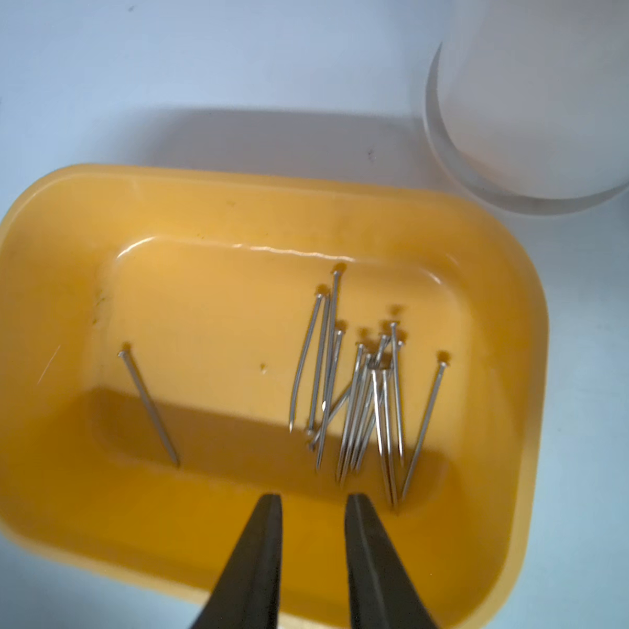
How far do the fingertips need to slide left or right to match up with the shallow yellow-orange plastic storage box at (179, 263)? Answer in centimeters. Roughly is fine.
8 centimeters to the left
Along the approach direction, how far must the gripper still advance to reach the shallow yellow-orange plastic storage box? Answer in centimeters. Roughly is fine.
14 centimeters
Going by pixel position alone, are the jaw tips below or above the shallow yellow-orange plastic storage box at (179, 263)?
below
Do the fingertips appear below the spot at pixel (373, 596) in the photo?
no
